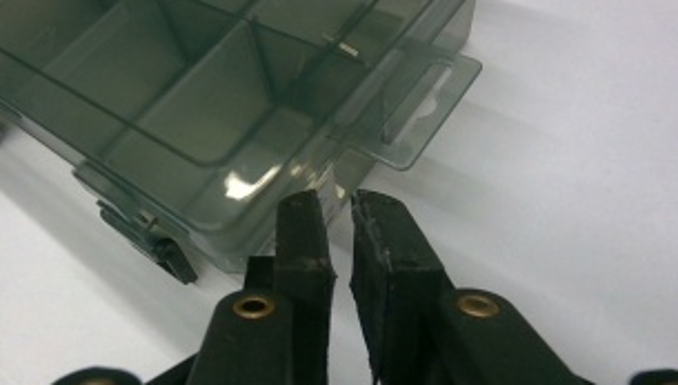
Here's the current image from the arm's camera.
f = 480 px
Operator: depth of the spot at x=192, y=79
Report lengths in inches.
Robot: Maybe 5.5 inches.
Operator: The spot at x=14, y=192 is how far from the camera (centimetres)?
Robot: The camera is 17.8 centimetres from the spot at x=14, y=192.
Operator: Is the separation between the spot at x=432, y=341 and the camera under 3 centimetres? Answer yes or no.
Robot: no
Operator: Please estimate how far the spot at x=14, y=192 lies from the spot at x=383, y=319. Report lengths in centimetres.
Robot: ~17.0 centimetres
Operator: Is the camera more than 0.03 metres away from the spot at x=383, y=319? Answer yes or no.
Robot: yes
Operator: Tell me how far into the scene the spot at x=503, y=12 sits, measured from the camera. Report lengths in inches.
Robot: 7.8 inches, roughly.
